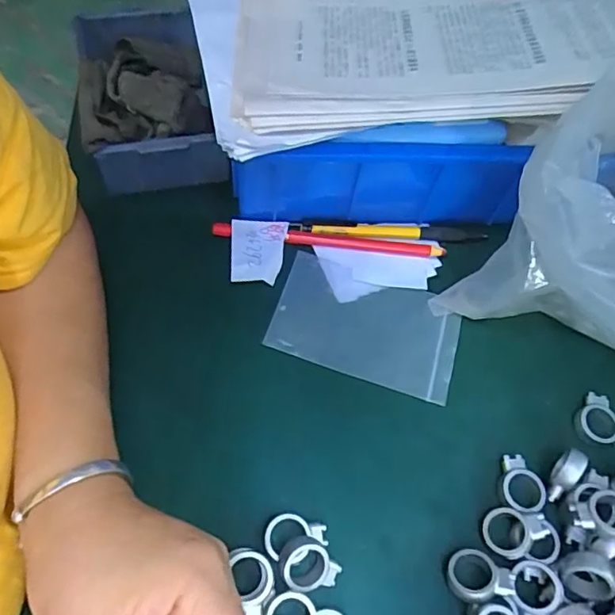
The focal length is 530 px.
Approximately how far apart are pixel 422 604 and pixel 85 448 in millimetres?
194

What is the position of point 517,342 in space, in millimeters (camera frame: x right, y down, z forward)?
(144, 24, 367)

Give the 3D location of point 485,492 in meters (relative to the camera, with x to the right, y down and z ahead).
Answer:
(0.106, 0.110, 0.317)

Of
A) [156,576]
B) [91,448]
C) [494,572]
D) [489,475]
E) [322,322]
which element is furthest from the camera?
[322,322]

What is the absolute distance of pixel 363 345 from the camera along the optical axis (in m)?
0.35

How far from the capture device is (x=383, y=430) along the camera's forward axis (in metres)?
0.34

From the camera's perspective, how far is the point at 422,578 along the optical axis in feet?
0.97

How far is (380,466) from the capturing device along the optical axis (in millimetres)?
327

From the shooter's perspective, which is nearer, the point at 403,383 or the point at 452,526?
the point at 452,526

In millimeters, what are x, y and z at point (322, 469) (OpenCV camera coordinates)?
(9, 98, 324)

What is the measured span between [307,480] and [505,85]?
10.19 inches

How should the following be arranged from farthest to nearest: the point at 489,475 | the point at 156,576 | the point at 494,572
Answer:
the point at 489,475
the point at 494,572
the point at 156,576

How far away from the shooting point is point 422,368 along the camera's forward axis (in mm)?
349

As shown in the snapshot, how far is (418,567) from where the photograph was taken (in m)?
0.30

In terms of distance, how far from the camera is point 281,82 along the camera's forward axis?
317mm

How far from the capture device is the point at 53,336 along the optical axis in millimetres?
264

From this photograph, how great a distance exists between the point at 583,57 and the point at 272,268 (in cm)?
22.4

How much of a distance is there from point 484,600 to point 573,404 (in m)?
0.14

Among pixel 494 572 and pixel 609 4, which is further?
pixel 609 4

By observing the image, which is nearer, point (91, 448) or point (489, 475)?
point (91, 448)

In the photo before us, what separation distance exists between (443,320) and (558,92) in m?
0.15

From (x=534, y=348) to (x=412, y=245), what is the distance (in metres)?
0.11

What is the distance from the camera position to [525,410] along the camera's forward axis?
0.34 meters
